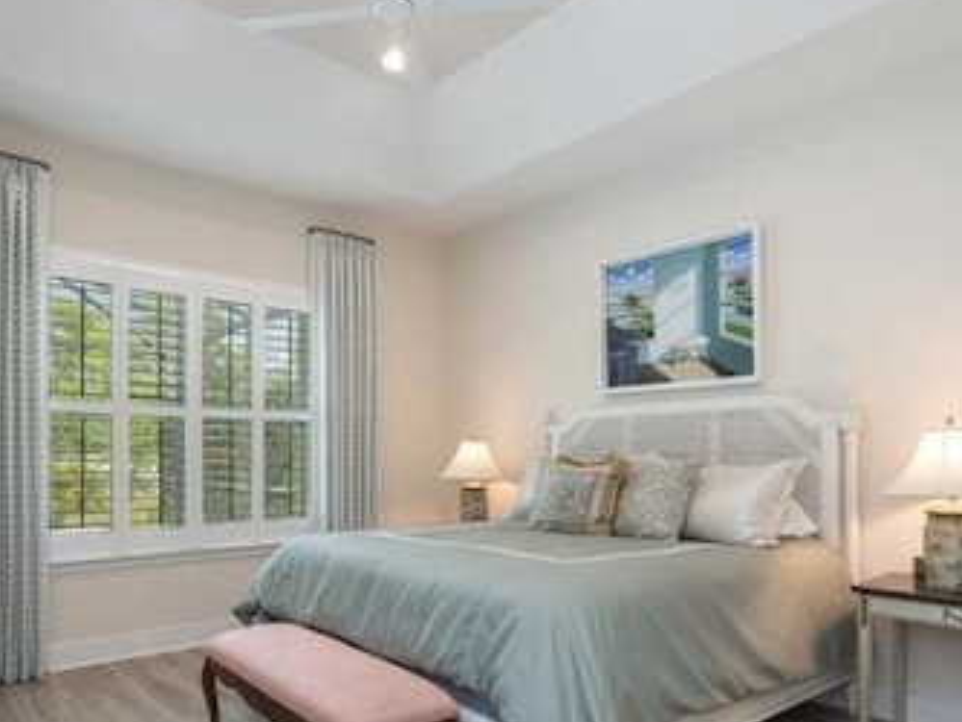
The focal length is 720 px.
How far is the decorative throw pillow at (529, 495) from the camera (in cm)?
385.5
